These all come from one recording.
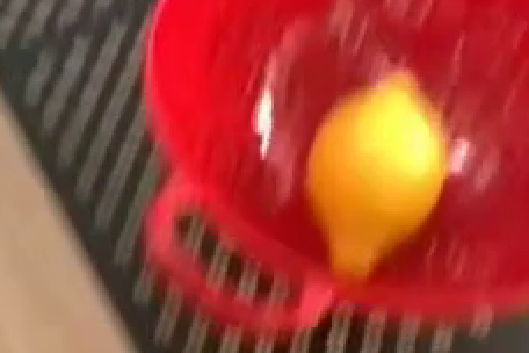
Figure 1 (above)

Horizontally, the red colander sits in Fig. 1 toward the right.
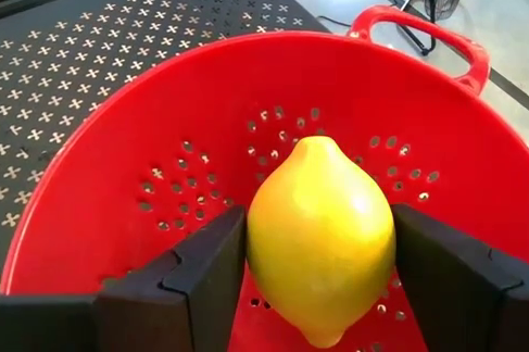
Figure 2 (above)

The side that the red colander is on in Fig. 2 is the left.
